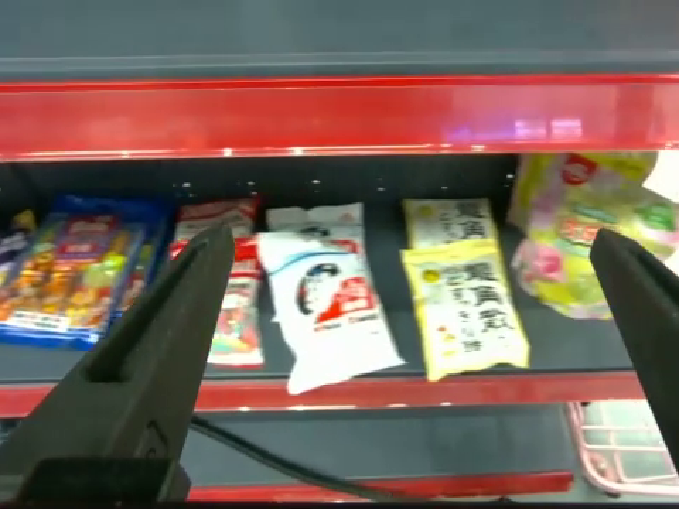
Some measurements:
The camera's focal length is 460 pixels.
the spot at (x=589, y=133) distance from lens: 0.224 m
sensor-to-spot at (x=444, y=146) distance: 0.232 m
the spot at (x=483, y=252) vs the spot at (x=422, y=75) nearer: the spot at (x=422, y=75)
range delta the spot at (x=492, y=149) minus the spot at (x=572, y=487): -0.607 m
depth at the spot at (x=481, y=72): 0.216 m
